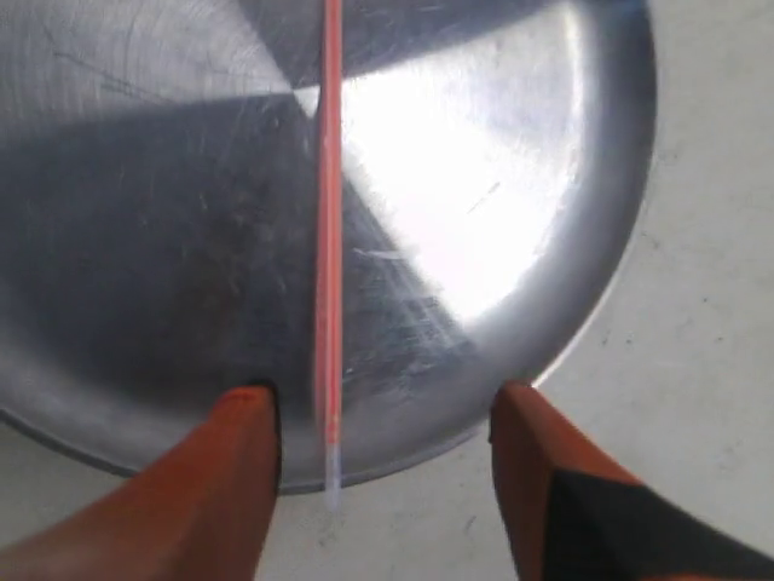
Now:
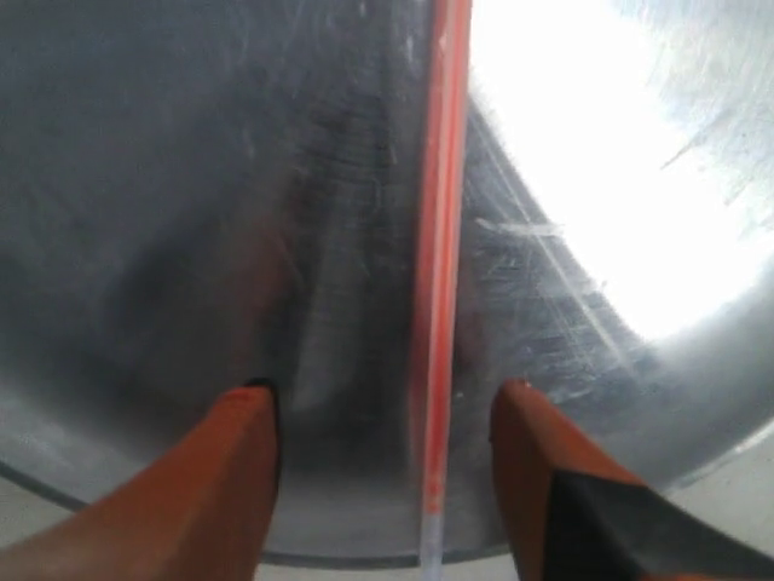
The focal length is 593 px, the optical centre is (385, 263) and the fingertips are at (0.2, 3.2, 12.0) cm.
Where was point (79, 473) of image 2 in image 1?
[78, 428]
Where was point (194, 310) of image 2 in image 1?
[162, 312]
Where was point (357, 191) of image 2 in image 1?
[274, 232]
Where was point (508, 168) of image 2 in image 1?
[371, 216]
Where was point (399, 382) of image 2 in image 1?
[308, 361]
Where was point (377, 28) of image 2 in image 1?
[286, 133]
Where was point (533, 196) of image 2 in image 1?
[389, 234]
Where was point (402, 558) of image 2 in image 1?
[314, 485]
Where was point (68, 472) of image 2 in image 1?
[68, 429]
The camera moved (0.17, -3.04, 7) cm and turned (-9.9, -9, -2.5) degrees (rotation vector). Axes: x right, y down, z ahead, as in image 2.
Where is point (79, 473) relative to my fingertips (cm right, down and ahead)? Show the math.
Same point in image 1: (78, 428)
Lens distortion: small
Without the rotation = (78, 428) rotated by (9.9, 9, 2.5) degrees = (191, 304)
Shift in y = 304 - 473 = -169 px
Pixels from centre = 304 - 263 = 41 px
Depth = (focal length * move down - pixels from centre * move ahead) / shift = (593 * (-3.04) - 41 * 7) / (-169) = (-1802.72 - 287) / (-169) = -2089.72 / (-169) = 12.4 cm
Right of the camera = (x - centre x) * depth / focal length = (79 - 385) * 12.4 / 593 = -6.4 cm
Down from the camera = (y - centre y) * depth / focal length = (473 - 263) * 12.4 / 593 = 4.4 cm
From the fingertips = (right, down, depth) - fingertips = (-6.4, 4.4, 12.4) - (0.2, 3.2, 12.0) = (-6.6, 1.2, 0.4) cm
Would closing now pinch that exact spot? no
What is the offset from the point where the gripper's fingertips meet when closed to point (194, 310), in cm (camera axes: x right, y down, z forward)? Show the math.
Same point in image 1: (162, 312)
Lens distortion: small
Without the rotation = (162, 312) rotated by (9.9, 9, 2.5) degrees = (263, 202)
Shift in y = 202 - 310 = -108 px
Pixels from centre = 202 - 263 = -61 px
Depth = (focal length * move down - pixels from centre * move ahead) / shift = (593 * (-3.04) - (-61) * 7) / (-108) = (-1802.72 - (-427)) / (-108) = -1375.72 / (-108) = 12.7 cm
Right of the camera = (x - centre x) * depth / focal length = (194 - 385) * 12.7 / 593 = -4.1 cm
Down from the camera = (y - centre y) * depth / focal length = (310 - 263) * 12.7 / 593 = 1.0 cm
From the fingertips = (right, down, depth) - fingertips = (-4.1, 1.0, 12.7) - (0.2, 3.2, 12.0) = (-4.3, -2.2, 0.7) cm
Would closing now pinch that exact spot? maybe
